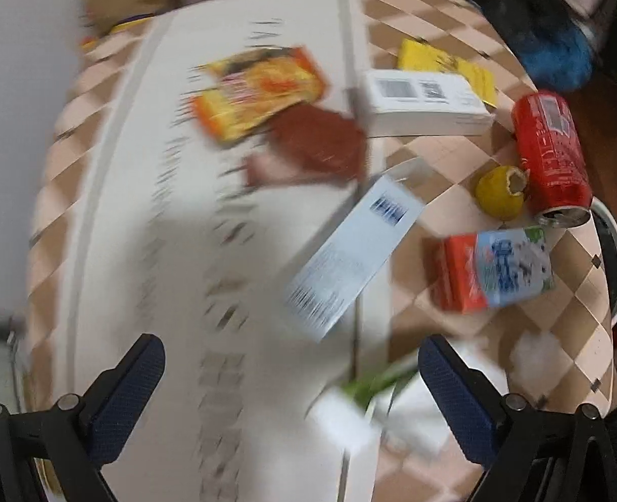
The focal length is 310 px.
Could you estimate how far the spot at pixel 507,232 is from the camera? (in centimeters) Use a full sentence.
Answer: The camera is separated from the spot at pixel 507,232 by 15.7 cm.
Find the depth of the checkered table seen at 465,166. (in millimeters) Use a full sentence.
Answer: Seen from the camera, the checkered table seen at 465,166 lies at a depth of 204 mm.
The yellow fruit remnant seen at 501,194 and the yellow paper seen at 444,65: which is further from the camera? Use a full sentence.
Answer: Of the yellow fruit remnant seen at 501,194 and the yellow paper seen at 444,65, the one farther from the camera is the yellow paper.
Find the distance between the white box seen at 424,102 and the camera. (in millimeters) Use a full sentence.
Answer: In this image, the depth of the white box seen at 424,102 is roughly 184 mm.
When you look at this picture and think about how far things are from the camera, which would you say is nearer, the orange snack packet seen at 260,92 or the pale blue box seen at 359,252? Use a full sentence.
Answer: Of the two, the orange snack packet seen at 260,92 and the pale blue box seen at 359,252, the one nearest the camera is the pale blue box.
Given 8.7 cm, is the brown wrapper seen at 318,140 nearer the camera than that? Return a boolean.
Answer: false
